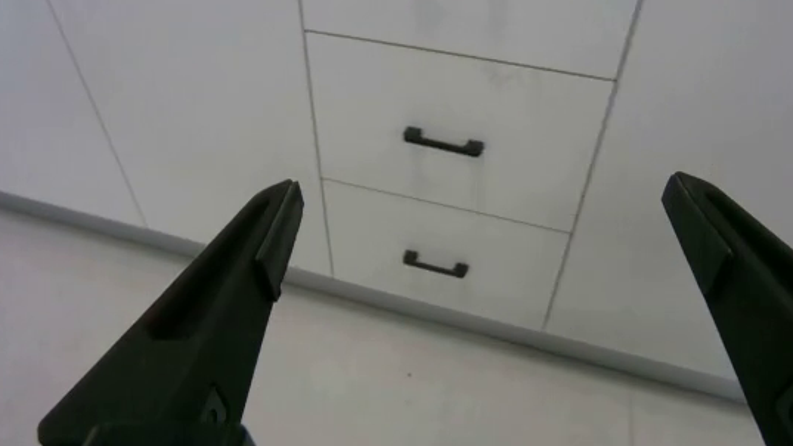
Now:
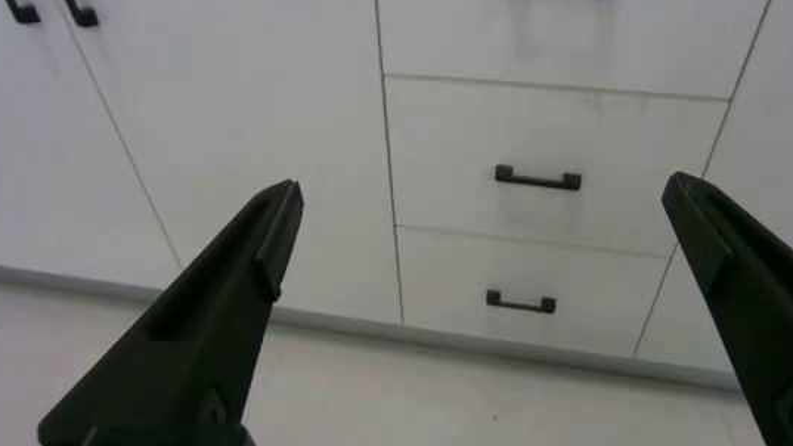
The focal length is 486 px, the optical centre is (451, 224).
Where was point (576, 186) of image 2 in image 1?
[478, 153]
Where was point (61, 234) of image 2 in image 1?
[32, 160]
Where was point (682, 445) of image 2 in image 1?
[580, 419]
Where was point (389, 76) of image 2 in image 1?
[309, 31]
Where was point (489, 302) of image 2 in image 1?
[406, 261]
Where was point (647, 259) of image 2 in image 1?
[549, 232]
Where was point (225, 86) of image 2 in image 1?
[168, 30]
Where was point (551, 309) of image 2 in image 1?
[462, 274]
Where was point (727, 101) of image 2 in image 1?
[612, 80]
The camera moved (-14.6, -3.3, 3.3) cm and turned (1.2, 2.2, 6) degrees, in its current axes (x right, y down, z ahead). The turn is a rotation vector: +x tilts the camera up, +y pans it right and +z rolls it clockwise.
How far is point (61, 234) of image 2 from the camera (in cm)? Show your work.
In image 1: (32, 160)
Lens distortion: small
With the camera's turn undone = (32, 160) rotated by (-1.2, -2.2, -6) degrees = (-5, 215)
Parallax in x = -5 - 61 = -66 px
Pixels from centre = -5 - 451 = -456 px
Depth = (focal length × move right - pixels from centre × move ahead) / parallax = (486 × (-14.6) - (-456) × 3.3) / (-66) = (-7095.6 - (-1504.8)) / (-66) = -5590.8 / (-66) = 84.7 cm
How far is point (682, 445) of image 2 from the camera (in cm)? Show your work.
In image 1: (580, 419)
Lens distortion: small
With the camera's turn undone = (580, 419) rotated by (-1.2, -2.2, -6) degrees = (581, 415)
Parallax in x = 581 - 682 = -101 px
Pixels from centre = 581 - 451 = 130 px
Depth = (focal length × move right - pixels from centre × move ahead) / parallax = (486 × (-14.6) - 130 × 3.3) / (-101) = (-7095.6 - 429) / (-101) = -7524.6 / (-101) = 74.5 cm
